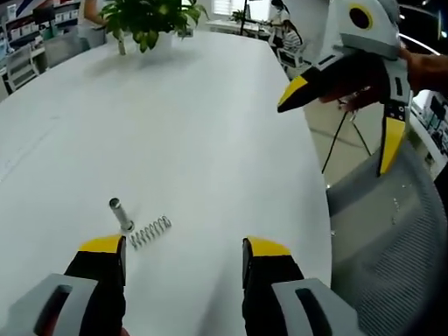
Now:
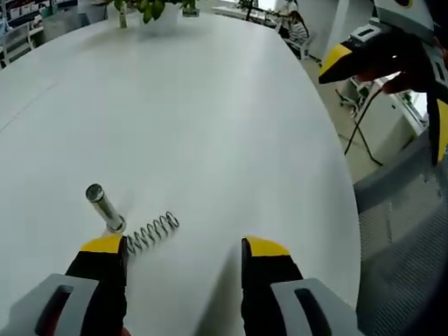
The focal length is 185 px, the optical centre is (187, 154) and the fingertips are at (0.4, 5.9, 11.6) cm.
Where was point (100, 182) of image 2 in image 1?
[116, 196]
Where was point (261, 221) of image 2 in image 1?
[250, 222]
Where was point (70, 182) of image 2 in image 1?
[90, 197]
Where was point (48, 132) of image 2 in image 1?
[66, 158]
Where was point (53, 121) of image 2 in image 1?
[70, 148]
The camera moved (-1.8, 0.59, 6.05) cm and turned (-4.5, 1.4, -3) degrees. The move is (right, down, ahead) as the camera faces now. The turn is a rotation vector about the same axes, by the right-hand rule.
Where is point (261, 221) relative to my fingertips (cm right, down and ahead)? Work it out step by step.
Same point in image 1: (250, 222)
Lens distortion: too large to triangulate
Depth ~ 15.2 cm
Right of the camera ~ 6.7 cm
Down from the camera ~ 6.1 cm
From the fingertips = (right, down, depth) - fingertips = (6.7, 6.1, 15.2) - (0.4, 5.9, 11.6) = (6.3, 0.2, 3.6) cm
Is that point where the fingertips would close? no
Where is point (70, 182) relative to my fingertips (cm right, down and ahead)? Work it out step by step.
Same point in image 1: (90, 197)
Lens distortion: too large to triangulate
Depth ~ 16.0 cm
Right of the camera ~ -11.9 cm
Down from the camera ~ 2.8 cm
From the fingertips = (right, down, depth) - fingertips = (-11.9, 2.8, 16.0) - (0.4, 5.9, 11.6) = (-12.3, -3.1, 4.4) cm
Is that point where the fingertips would close? no
